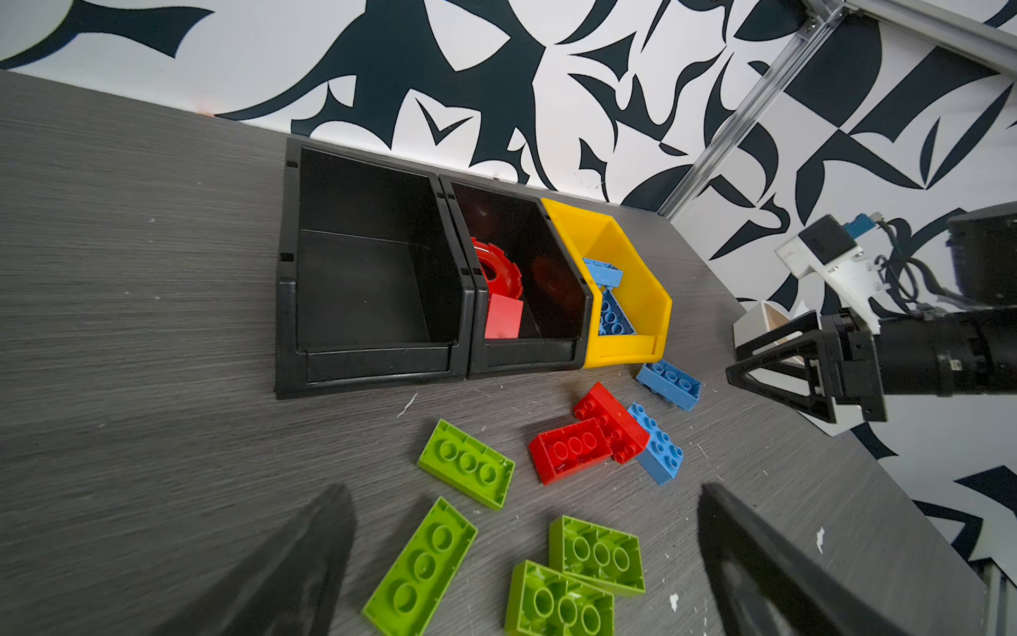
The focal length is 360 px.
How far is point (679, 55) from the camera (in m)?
0.596
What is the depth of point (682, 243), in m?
0.798
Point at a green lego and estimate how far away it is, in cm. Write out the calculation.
Location: (404, 601)
Edge pixels: (398, 556), (446, 588)
Span in the image = sqrt((446 - 398)^2 + (588 - 556)^2) = 58 px
Physical span: about 3.2 cm
Distance = focal length * physical span / span in the image = 360 * 3.2 / 58 = 19.9 cm
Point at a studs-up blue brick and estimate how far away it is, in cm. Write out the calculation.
Location: (662, 376)
Edge pixels: (643, 366), (698, 399)
Span in the image = sqrt((698 - 643)^2 + (399 - 366)^2) = 64 px
Physical span: about 6.7 cm
Distance = focal length * physical span / span in the image = 360 * 6.7 / 64 = 37.7 cm
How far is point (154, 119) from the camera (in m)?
0.343
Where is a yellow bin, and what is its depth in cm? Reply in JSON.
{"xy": [591, 232], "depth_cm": 48.1}
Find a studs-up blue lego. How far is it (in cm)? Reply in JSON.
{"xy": [662, 456], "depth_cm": 33.2}
